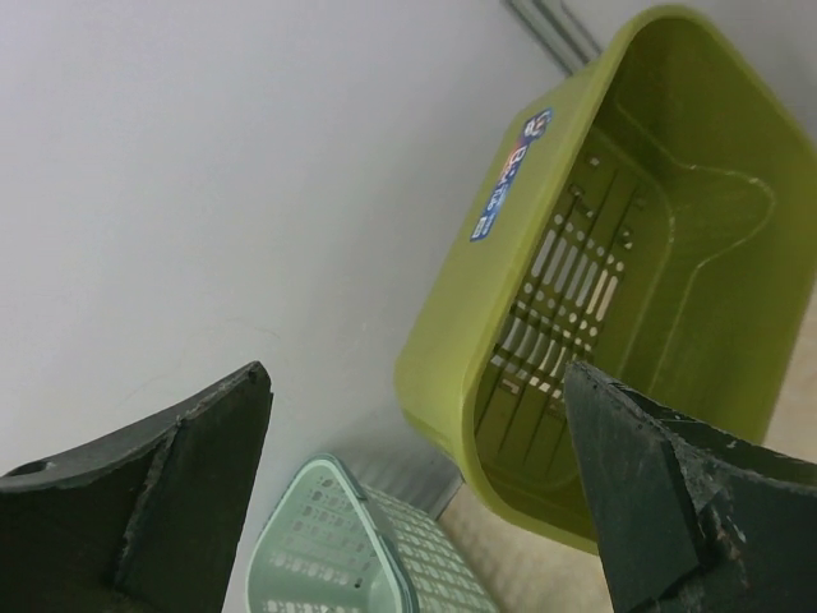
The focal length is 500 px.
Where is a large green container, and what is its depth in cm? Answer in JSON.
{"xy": [636, 239], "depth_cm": 51.5}
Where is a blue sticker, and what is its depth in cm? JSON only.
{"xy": [534, 128], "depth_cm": 39.0}
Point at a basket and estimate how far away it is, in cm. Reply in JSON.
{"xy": [341, 548], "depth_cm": 62.0}
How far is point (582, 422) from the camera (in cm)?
12.9
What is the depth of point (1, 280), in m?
0.43
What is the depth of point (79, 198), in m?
0.43
